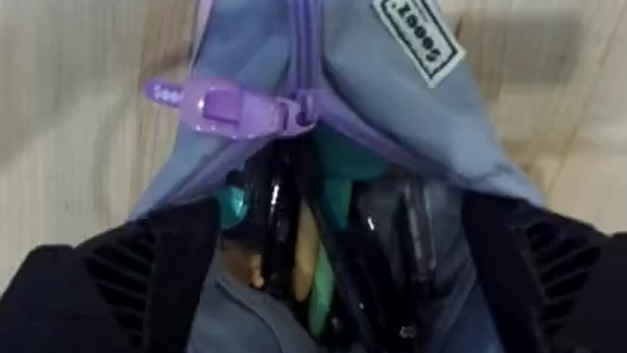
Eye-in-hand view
The surface at (517, 78) has a depth from the camera of 9.6 inches.
The photo places the surface at (423, 21) at a depth of 7.5 inches.
Out of the surface at (557, 103) and the surface at (300, 66), closest to the camera is the surface at (300, 66).
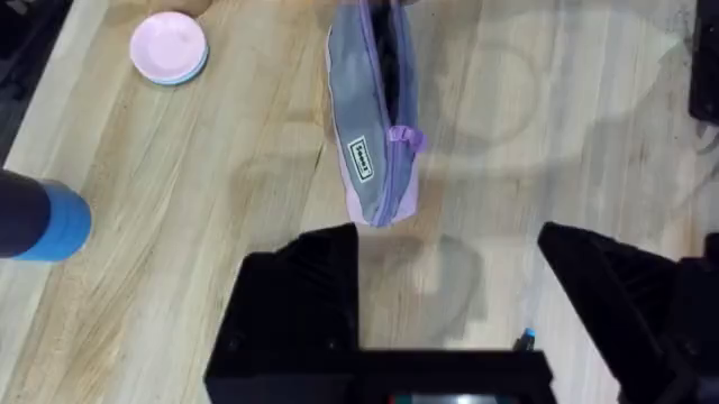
The surface at (343, 199) has a depth from the camera of 16.7 inches.
The photo places the surface at (155, 165) at a depth of 16.9 inches.
